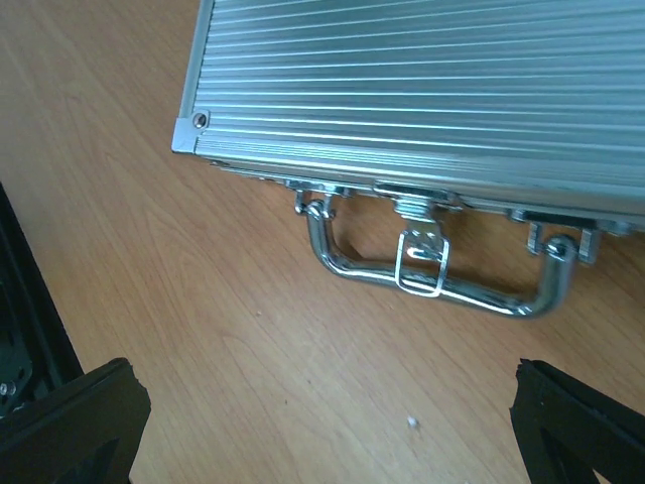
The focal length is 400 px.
Operator: L/R offset to the handle at pixel <560, 249> from the tips? Answer in centimeters.
Robot: right by 8 centimeters
Operator: How far is the handle at pixel <560, 249> beyond where the jaws currently end, along the gripper axis? Answer in centimeters.
Robot: 4 centimeters
